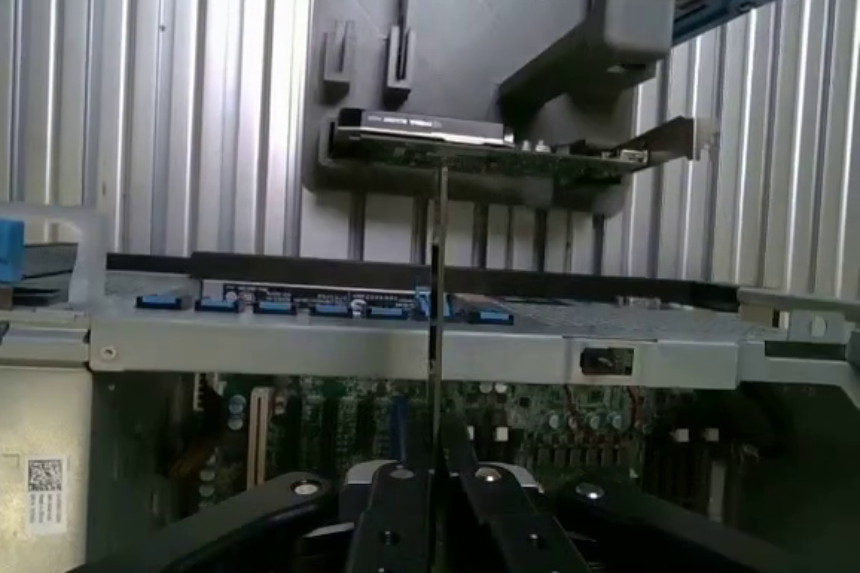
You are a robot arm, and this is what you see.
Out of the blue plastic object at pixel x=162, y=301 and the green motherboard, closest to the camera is the blue plastic object.
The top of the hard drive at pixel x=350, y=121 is 8 cm above the table.
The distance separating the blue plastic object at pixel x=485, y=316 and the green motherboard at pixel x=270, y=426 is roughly 18 cm.
